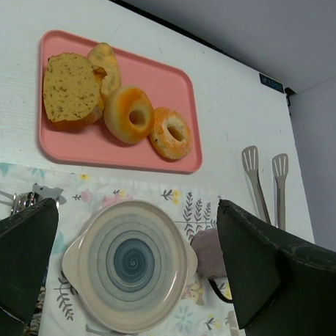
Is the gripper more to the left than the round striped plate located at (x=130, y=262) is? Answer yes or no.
no
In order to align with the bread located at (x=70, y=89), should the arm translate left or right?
left
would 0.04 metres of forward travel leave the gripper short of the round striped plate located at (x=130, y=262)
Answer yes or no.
yes
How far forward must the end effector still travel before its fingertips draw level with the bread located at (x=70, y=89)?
27.1 centimetres
